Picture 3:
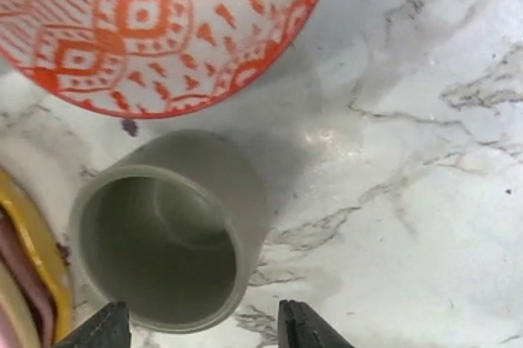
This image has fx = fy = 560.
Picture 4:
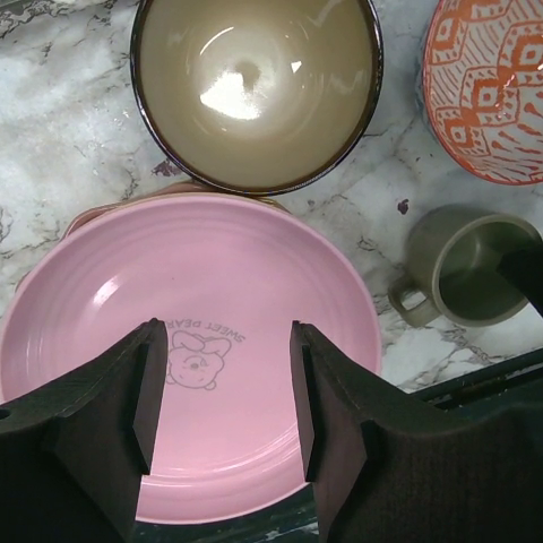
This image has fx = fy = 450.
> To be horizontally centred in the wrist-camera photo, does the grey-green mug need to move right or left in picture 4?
Left
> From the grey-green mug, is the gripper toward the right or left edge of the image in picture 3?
Right
